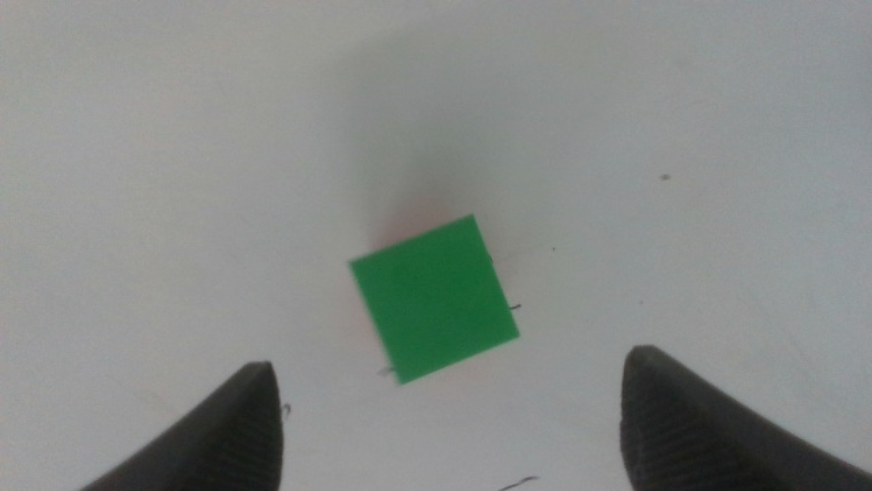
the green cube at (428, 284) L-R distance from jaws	7 millimeters left.
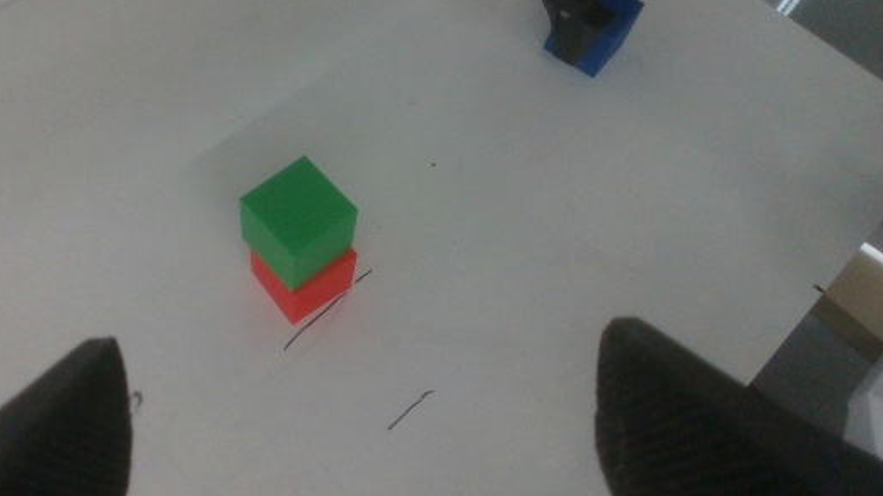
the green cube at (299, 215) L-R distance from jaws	28 millimeters left.
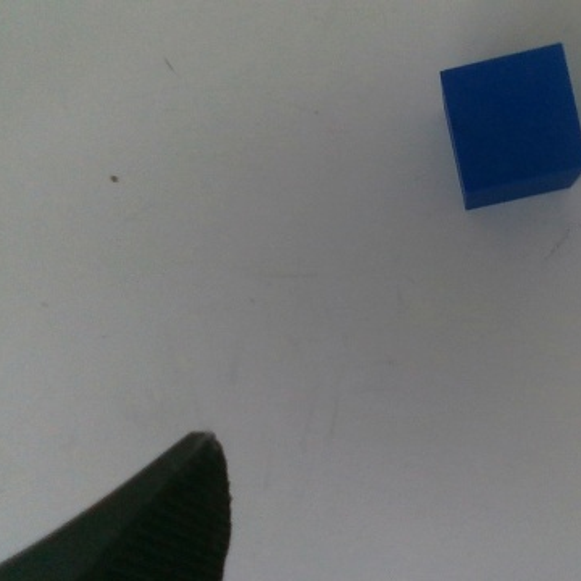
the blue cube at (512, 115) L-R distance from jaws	33 millimeters right.
